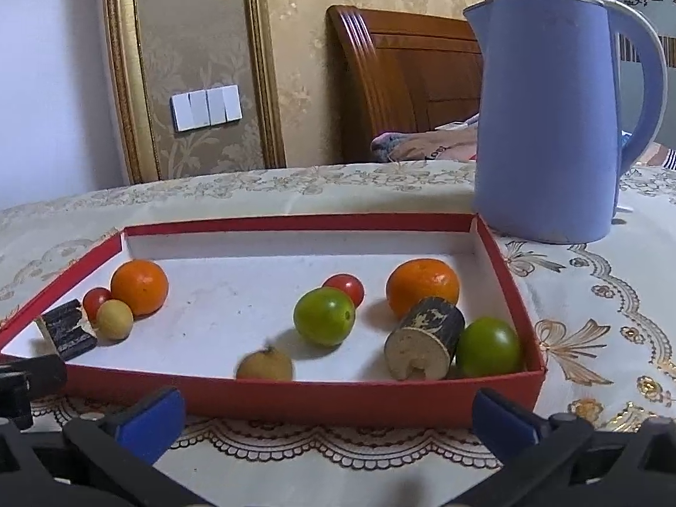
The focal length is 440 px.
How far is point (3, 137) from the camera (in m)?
0.77
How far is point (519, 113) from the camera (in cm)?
34.0
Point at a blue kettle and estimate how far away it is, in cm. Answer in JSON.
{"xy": [553, 156], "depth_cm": 33.5}
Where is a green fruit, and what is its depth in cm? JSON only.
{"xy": [325, 313], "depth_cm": 23.9}
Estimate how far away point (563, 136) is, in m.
0.33
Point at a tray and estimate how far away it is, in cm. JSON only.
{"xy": [237, 276], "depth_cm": 34.4}
